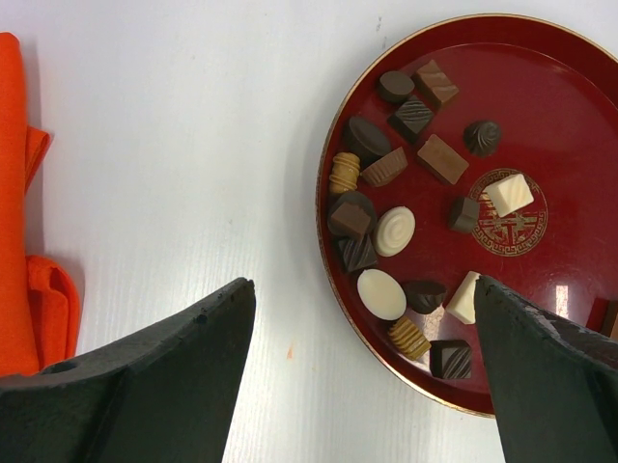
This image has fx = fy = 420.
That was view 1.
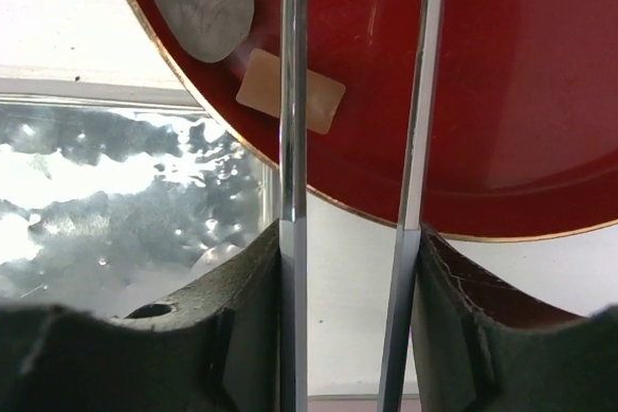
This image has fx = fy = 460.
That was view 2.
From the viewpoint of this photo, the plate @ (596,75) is 19.3 cm away.
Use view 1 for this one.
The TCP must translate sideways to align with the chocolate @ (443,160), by 5.7 cm right.
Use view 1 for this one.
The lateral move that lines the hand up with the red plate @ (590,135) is 19.0 cm right.
